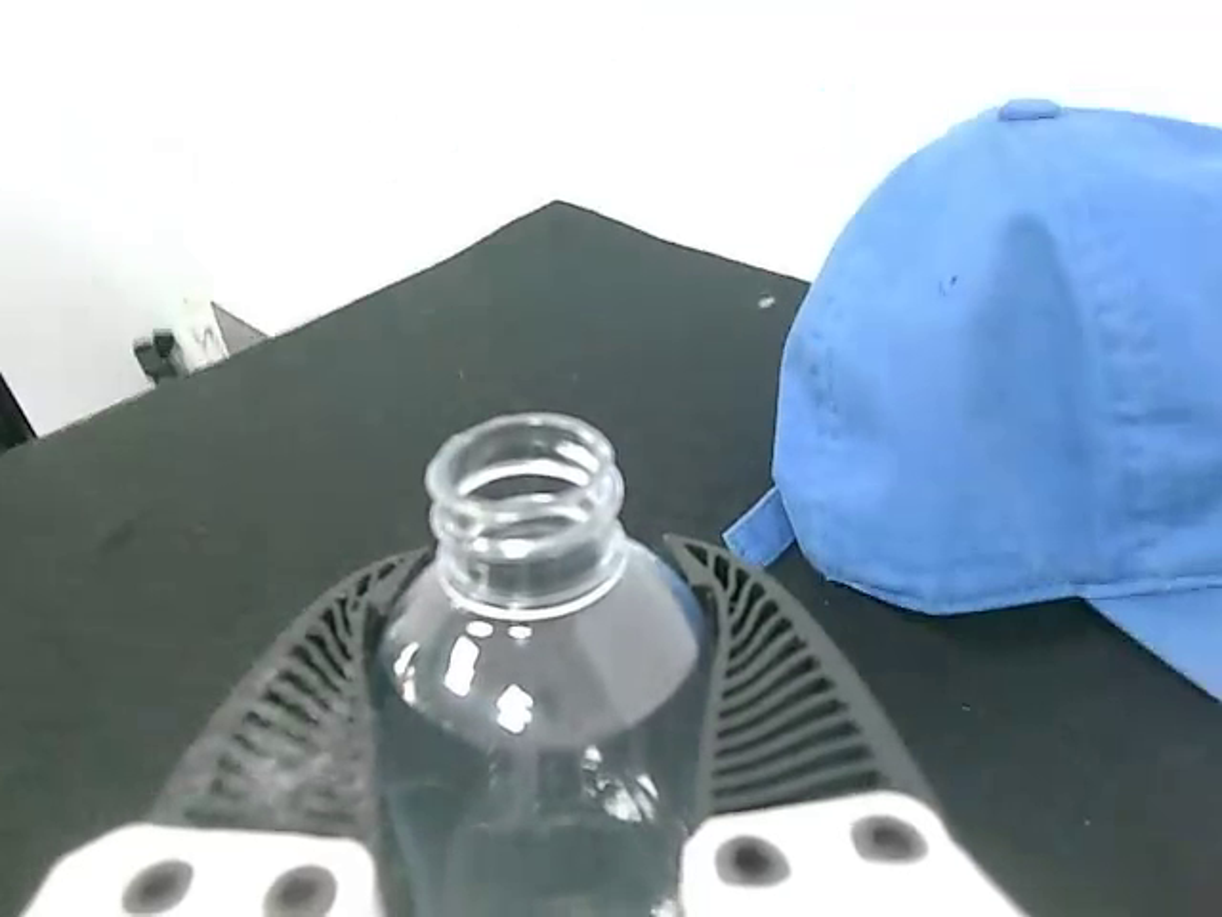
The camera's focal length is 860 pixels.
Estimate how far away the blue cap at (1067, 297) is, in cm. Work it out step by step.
True span ~ 13.1 cm
Edges: (976, 610), (1122, 112)
Span in pixels = sqrt((1122 - 976)**2 + (610 - 112)**2) = 519 px
Depth = focal length * true span / span in pixels = 860 * 13.1 / 519 = 21.7 cm
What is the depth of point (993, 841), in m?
0.198
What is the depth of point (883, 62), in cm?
35.1
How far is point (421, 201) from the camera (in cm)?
67.5
